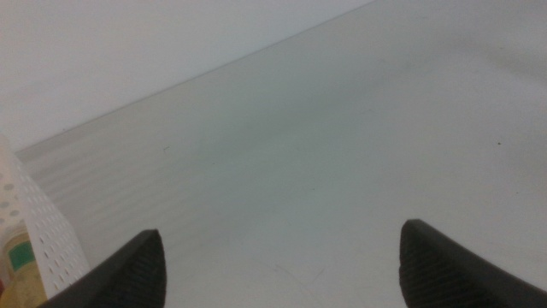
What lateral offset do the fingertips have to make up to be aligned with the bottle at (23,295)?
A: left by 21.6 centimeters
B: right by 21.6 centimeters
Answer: A
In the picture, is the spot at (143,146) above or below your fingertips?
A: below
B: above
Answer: B
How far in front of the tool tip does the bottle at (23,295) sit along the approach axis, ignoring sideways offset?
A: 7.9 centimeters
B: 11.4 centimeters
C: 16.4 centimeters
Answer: C
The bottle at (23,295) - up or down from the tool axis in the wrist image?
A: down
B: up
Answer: A
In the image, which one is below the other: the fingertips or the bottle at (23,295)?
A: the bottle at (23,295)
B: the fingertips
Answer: A
